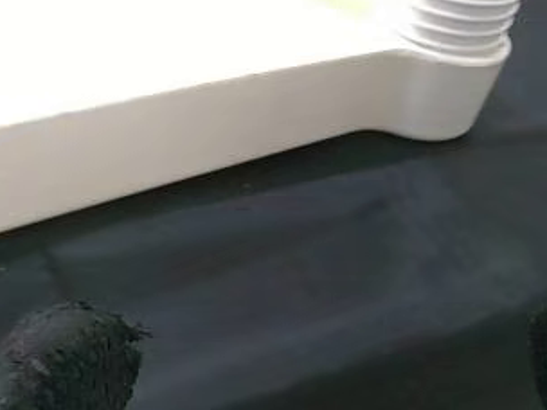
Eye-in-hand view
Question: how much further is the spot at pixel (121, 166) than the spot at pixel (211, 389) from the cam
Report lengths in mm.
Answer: Roughly 48mm.

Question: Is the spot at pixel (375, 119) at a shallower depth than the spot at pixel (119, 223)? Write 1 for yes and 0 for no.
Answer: 0

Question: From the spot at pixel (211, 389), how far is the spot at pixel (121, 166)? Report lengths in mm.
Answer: Roughly 81mm.

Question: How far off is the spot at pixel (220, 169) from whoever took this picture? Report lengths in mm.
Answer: Roughly 251mm.

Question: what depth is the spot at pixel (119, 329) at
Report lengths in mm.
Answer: Roughly 95mm.

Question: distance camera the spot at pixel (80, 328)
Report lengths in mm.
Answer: Roughly 86mm.

